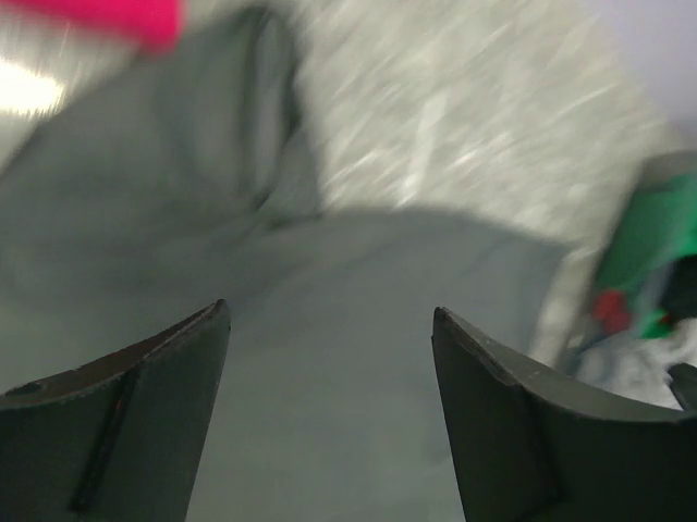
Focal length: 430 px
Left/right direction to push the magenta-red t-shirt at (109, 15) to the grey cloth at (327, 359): right.
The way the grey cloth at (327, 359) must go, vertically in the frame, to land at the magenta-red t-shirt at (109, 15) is up.
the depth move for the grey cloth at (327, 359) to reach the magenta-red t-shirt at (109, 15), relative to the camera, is closer
